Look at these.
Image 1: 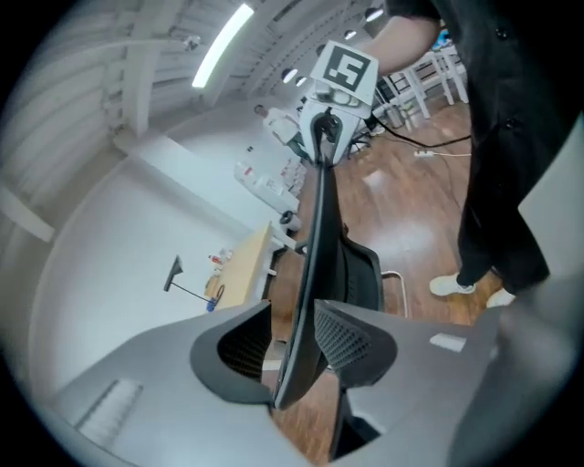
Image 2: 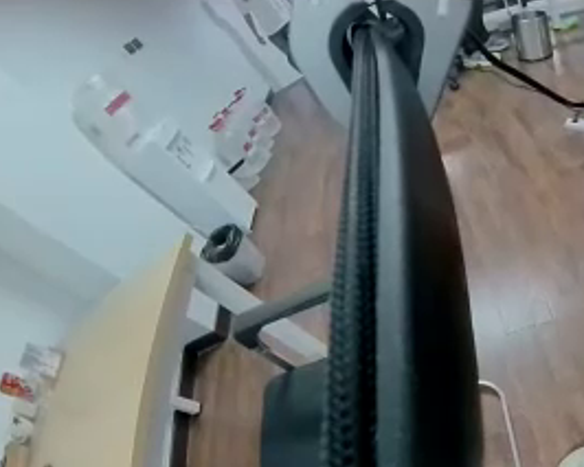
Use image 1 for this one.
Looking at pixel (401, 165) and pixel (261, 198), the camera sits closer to pixel (401, 165).
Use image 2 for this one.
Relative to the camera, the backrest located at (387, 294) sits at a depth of 6 cm.
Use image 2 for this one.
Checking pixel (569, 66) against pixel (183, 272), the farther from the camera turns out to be pixel (569, 66).
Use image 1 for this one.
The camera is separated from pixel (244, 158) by 254 cm.
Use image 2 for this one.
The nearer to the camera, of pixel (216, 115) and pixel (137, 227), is pixel (137, 227).
